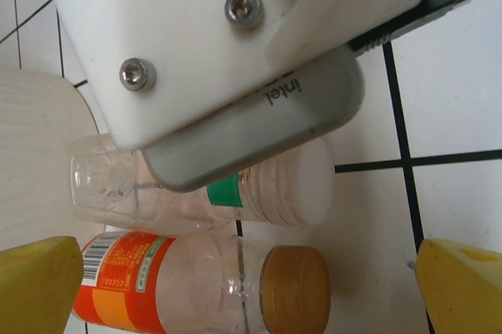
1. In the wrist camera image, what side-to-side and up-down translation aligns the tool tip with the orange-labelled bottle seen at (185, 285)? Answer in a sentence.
It needs 31 mm to the left and 73 mm down.
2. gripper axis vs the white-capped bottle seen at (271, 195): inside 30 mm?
Yes.
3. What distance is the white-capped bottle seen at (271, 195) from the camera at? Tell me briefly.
140 mm from the camera.
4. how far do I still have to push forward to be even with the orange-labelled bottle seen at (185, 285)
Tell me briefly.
49 mm.
